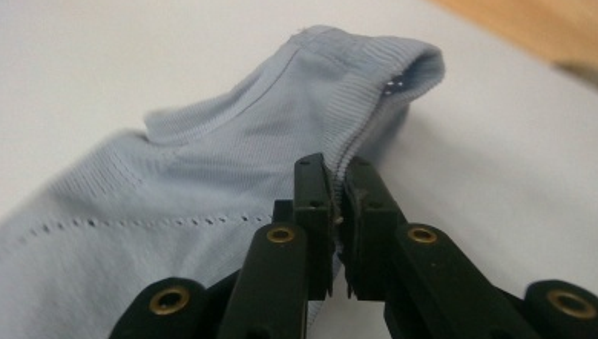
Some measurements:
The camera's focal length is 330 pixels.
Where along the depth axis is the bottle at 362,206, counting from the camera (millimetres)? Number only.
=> Not in view
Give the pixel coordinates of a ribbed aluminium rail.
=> Ribbed aluminium rail not visible
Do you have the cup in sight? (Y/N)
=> N
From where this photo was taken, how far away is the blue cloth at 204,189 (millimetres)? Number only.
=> 143
